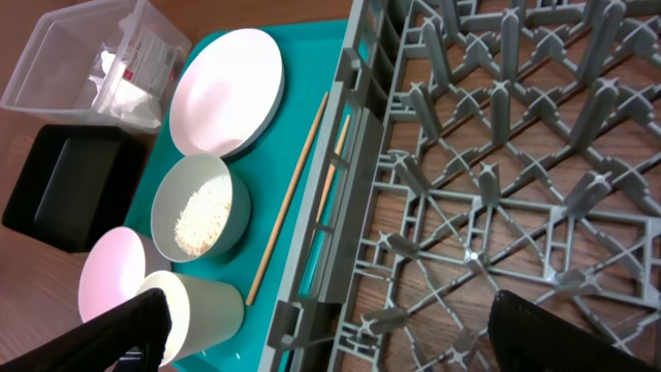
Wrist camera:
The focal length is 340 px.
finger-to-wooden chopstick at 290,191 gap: 10.4 inches
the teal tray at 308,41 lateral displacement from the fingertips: Left 1.1 inches
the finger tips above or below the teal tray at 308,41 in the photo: Below
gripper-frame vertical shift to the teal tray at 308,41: Up 2.4 inches
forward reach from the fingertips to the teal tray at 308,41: 14.9 inches
